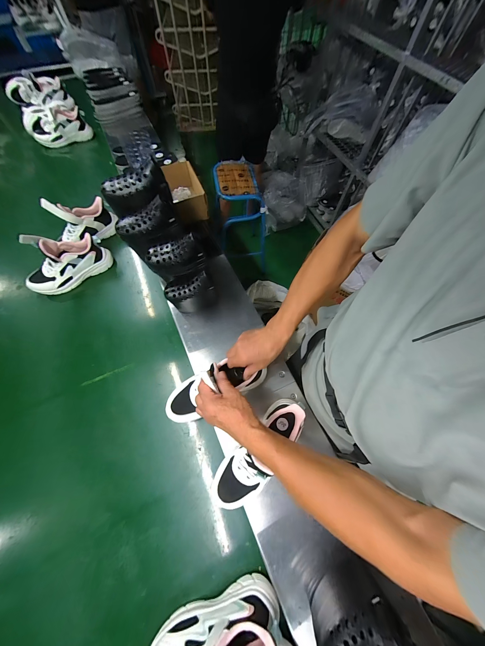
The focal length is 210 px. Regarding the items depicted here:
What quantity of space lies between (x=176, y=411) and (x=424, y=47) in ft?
4.88

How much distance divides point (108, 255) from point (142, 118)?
0.92 metres

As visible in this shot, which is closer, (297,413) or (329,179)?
(297,413)

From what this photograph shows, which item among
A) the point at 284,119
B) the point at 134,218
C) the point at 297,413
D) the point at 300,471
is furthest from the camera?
the point at 284,119

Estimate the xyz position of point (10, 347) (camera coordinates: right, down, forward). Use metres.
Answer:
(-0.633, 0.068, 0.584)

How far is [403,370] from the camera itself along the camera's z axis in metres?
0.21

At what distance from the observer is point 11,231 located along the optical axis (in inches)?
40.85

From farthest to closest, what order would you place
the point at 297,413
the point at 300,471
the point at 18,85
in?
1. the point at 18,85
2. the point at 297,413
3. the point at 300,471

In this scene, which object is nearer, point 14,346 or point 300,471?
point 300,471

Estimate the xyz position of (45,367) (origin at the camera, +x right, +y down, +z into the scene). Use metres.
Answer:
(-0.537, 0.122, 0.582)

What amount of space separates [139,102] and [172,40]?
0.81m

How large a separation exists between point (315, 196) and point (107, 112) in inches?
49.56

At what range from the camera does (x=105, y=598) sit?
0.41 meters

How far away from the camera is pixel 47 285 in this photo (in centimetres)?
66.7

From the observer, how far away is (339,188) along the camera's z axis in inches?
57.57

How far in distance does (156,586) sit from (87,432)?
0.34m

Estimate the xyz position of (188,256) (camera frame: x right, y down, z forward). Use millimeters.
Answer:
(-127, -159, 508)

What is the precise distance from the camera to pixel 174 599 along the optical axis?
0.41 metres

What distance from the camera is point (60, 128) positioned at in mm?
968

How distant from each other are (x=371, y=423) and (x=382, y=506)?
3.20 inches

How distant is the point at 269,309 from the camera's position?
53.94 inches

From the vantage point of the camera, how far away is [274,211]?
4.866ft
